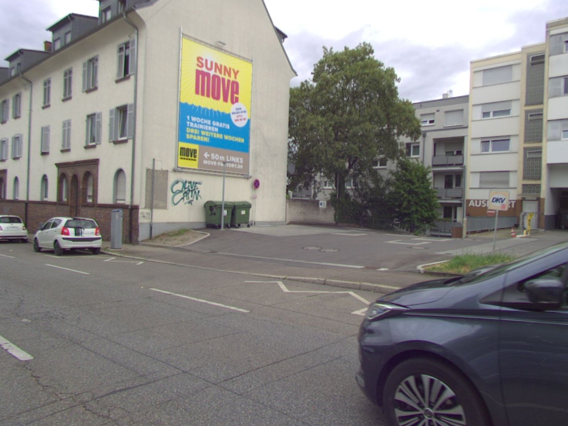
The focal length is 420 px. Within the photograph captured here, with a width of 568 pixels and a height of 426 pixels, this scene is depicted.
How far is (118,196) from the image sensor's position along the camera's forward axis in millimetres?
21323

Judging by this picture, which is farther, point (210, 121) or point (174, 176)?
point (210, 121)

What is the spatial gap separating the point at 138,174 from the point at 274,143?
930 centimetres

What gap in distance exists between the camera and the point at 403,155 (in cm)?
3034

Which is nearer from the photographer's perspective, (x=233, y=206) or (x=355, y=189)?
(x=233, y=206)

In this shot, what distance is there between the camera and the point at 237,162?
23748mm

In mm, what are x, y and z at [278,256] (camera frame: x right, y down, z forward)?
(-195, 1493, 14819)

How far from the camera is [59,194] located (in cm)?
2612

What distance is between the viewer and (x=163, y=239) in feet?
65.9

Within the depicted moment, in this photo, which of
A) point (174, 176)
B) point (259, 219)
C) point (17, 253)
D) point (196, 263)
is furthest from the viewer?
point (259, 219)

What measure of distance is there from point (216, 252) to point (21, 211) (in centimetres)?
2203

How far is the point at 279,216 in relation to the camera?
26670 mm

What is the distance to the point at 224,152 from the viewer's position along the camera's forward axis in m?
23.0

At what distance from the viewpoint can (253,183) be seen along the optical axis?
81.1ft

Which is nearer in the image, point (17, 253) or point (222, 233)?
point (17, 253)

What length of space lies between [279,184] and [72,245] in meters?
13.6

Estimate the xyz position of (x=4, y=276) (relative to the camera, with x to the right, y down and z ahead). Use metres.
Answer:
(-6.87, 1.52, 10.33)

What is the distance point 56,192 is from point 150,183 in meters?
10.4

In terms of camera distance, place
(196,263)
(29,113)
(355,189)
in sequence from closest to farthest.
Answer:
(196,263)
(29,113)
(355,189)

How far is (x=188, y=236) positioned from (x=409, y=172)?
18145 millimetres

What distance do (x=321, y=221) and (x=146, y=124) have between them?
1459cm

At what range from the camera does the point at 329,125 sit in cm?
2740

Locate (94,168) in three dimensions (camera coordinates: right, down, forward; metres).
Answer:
(-10.38, -2.35, 22.77)
